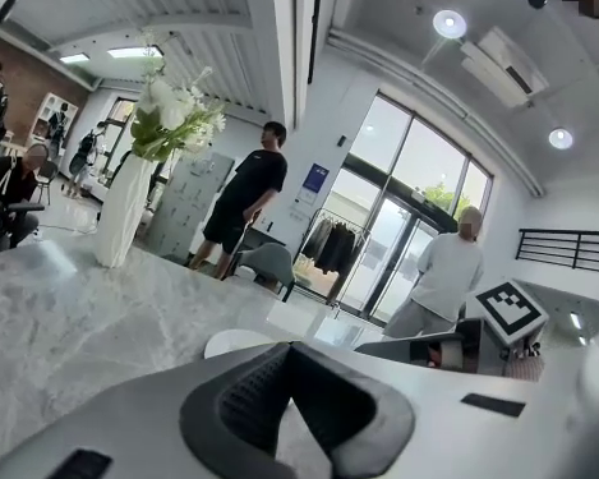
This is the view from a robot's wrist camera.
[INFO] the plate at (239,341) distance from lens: 0.29 m
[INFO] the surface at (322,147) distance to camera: 3.18 m
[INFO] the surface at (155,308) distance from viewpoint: 0.26 m
